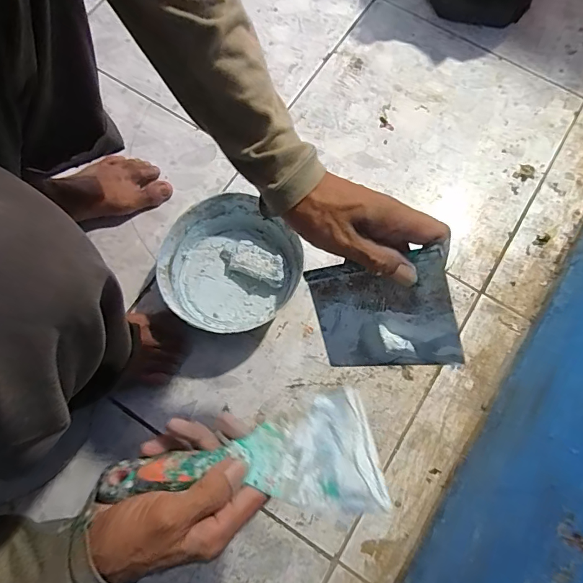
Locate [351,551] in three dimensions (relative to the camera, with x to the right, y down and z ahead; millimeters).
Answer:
(73, 313, 500)

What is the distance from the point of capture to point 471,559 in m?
0.39

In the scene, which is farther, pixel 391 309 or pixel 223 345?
pixel 223 345

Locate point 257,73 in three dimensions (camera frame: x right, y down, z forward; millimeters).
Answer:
(-22, -142, 271)

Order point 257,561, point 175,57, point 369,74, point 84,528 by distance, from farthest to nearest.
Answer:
point 369,74 > point 257,561 > point 175,57 > point 84,528

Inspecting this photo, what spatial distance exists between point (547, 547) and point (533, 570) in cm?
2.0

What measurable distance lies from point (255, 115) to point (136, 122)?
19.10 inches

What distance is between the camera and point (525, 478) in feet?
1.28

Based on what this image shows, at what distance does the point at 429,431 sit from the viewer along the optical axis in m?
0.54

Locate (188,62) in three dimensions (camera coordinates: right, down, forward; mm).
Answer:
(-69, -153, 276)

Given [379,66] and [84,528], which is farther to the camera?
[379,66]

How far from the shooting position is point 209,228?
0.60 meters

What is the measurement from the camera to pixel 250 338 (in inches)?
22.47

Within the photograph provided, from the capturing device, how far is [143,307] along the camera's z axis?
578 mm

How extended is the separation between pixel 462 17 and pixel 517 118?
21.0 cm

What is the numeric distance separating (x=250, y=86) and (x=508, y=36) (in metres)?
0.69

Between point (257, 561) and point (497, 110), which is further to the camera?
point (497, 110)

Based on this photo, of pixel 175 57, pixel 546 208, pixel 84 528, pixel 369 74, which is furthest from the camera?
pixel 369 74

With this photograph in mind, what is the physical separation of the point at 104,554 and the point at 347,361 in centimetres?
22.1

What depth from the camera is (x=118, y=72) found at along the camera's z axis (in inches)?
27.52

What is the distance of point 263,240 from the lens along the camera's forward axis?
24.08 inches

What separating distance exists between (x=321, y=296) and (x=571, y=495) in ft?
0.82

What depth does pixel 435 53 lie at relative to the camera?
0.72m
